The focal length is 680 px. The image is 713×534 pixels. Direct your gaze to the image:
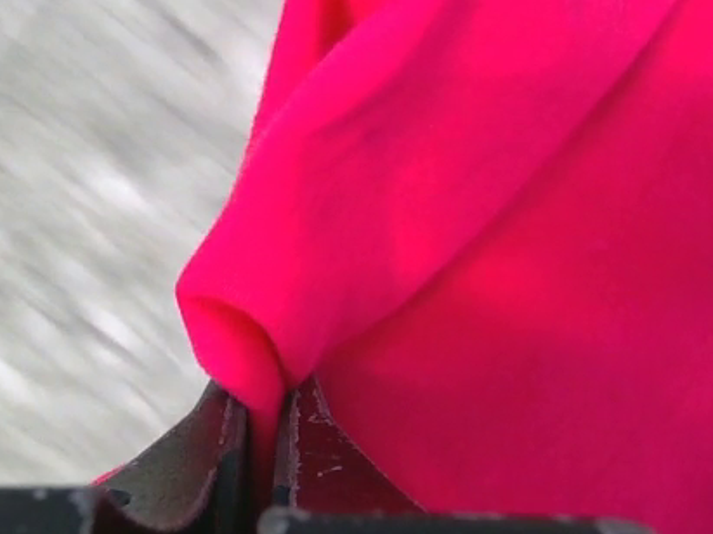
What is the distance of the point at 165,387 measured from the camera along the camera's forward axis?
0.654 feet

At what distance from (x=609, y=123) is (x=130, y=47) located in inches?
5.04

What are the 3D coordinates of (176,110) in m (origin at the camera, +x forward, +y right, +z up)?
(0.188, -0.051, 0.044)

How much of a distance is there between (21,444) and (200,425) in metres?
0.148

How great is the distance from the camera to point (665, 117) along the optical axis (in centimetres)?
14.8

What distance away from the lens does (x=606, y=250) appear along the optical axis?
15.3 cm

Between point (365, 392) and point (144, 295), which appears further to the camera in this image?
point (144, 295)

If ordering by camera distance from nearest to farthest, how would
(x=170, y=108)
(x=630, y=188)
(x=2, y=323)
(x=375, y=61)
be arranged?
(x=375, y=61) < (x=630, y=188) < (x=170, y=108) < (x=2, y=323)

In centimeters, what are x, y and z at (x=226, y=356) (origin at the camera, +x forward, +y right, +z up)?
(12.1, -2.4, -1.6)

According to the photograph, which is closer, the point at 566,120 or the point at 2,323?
the point at 566,120

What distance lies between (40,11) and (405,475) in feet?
0.545

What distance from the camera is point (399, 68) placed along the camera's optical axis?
0.432 ft

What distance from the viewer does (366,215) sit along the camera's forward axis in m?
0.139

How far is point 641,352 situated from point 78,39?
0.562 ft

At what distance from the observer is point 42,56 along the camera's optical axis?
19.7 centimetres

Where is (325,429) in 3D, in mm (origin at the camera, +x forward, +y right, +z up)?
(102, -5, -25)

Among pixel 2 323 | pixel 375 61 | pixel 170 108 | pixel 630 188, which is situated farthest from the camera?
pixel 2 323

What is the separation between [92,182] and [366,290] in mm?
101

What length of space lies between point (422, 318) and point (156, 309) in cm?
8.6

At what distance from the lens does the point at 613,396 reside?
15.6 centimetres

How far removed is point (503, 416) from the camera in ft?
0.511

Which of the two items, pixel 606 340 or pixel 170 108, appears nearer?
pixel 606 340

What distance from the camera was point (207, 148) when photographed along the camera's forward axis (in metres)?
0.187
